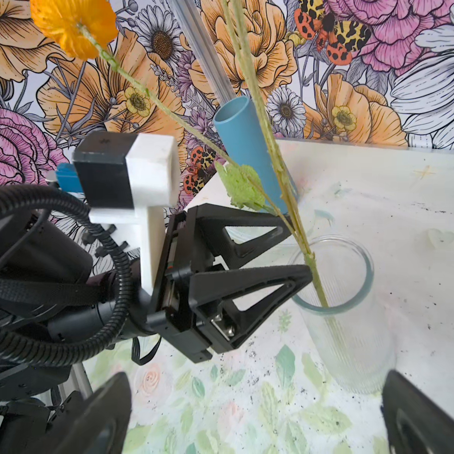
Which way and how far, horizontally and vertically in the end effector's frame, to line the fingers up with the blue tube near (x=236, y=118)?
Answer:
left 35 millimeters, up 64 millimeters
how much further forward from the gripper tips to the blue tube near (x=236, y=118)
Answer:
around 372 millimeters
